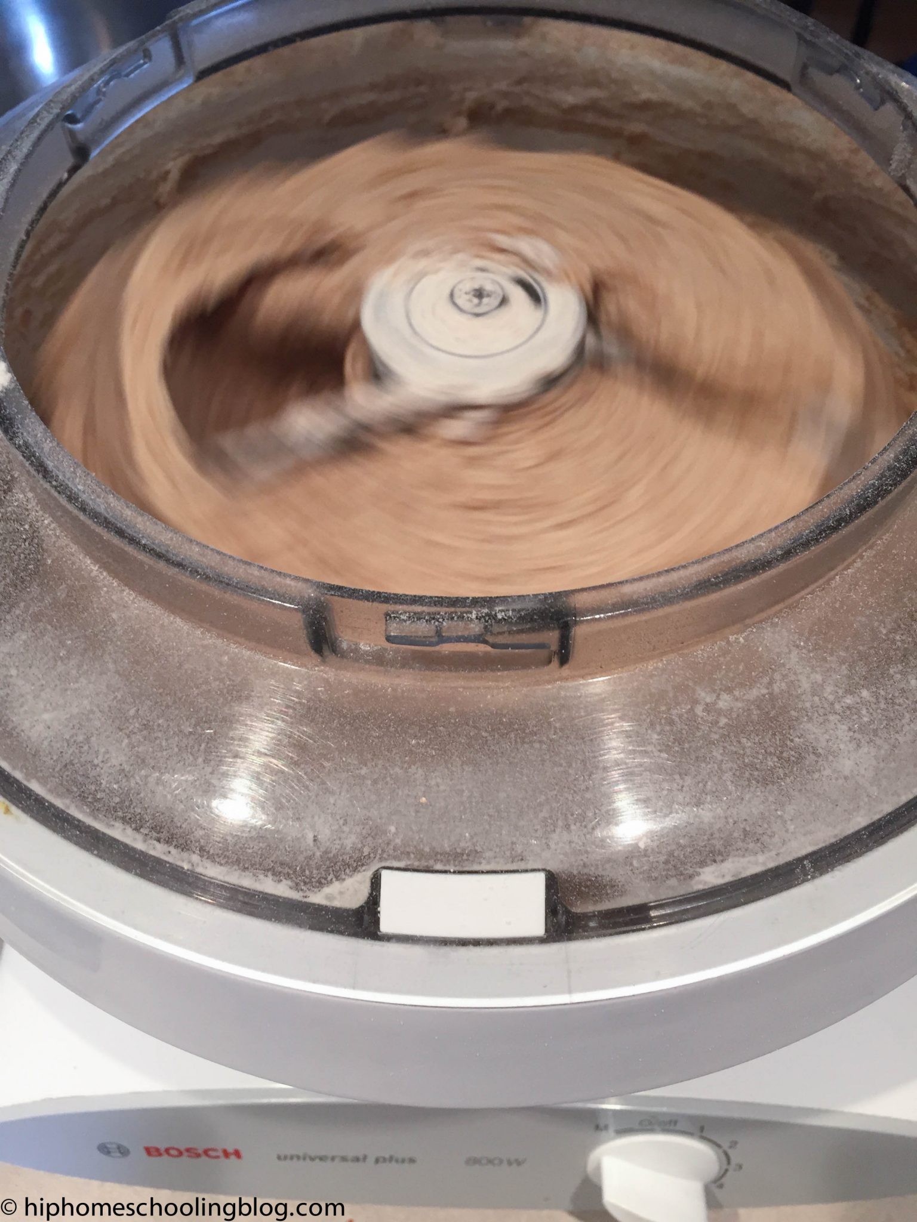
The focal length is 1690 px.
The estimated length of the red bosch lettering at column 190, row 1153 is 29 mm.
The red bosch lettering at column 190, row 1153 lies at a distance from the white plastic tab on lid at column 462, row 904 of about 146 mm.
